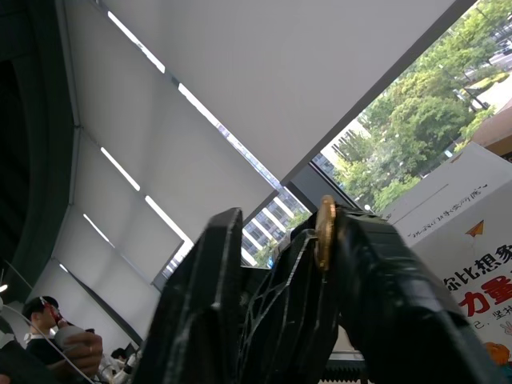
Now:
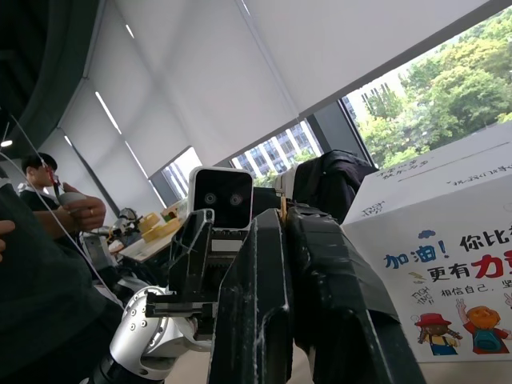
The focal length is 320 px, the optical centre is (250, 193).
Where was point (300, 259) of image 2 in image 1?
on the gripper
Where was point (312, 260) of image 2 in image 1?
on the gripper
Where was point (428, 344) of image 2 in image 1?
out of view
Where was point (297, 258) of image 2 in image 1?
on the gripper
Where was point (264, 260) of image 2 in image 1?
on the gripper
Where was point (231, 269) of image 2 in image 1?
on the gripper
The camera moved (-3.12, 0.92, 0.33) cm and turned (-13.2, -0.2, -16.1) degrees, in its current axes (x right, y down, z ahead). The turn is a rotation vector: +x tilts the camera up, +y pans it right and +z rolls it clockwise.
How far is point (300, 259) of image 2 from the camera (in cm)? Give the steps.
In image 1: it moves with the camera, so can't triangulate
Depth by eye ~ 6.8 cm
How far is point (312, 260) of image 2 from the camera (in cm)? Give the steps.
In image 1: it moves with the camera, so can't triangulate
Depth by eye ~ 6.4 cm
